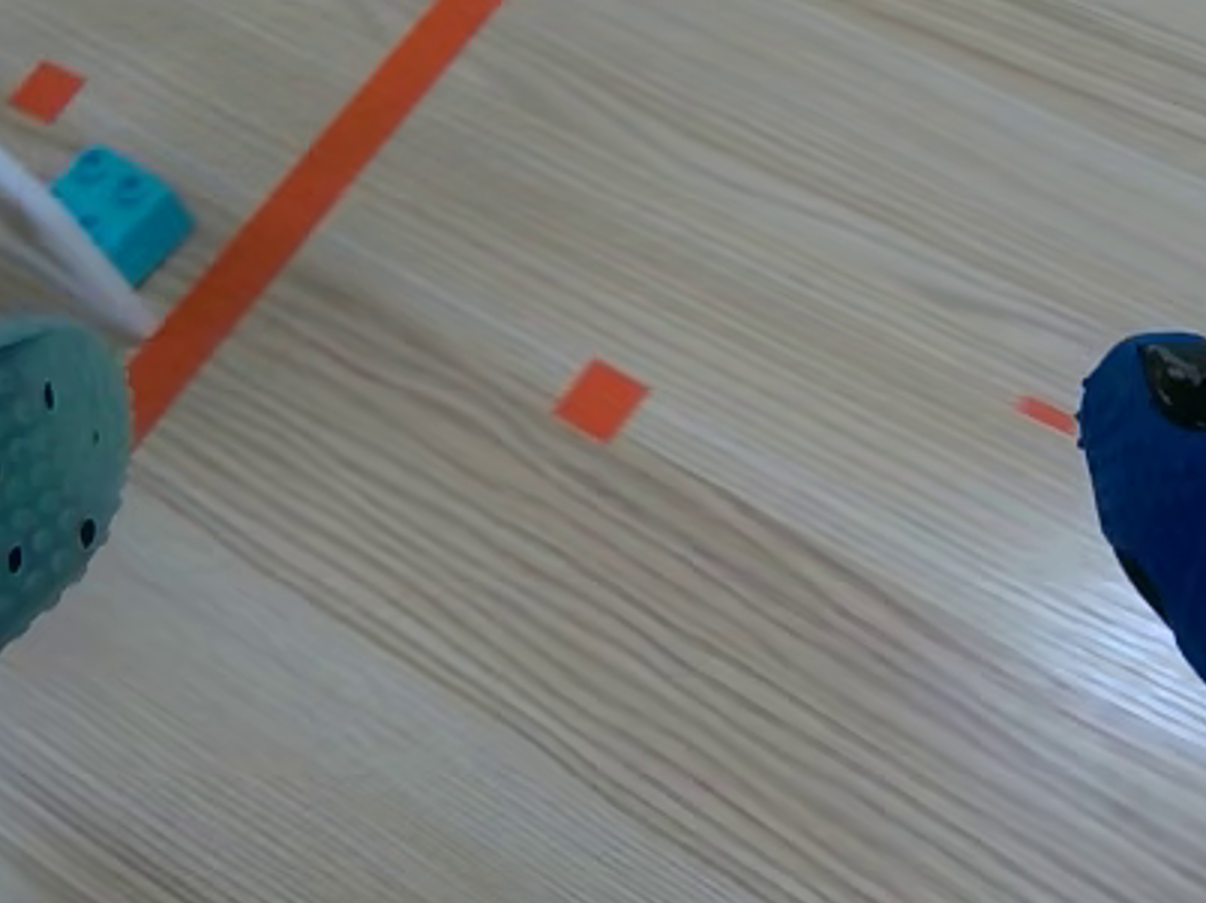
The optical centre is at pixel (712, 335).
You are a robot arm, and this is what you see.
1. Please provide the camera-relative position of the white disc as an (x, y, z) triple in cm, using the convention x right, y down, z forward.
(-20.5, -3.8, 34.2)
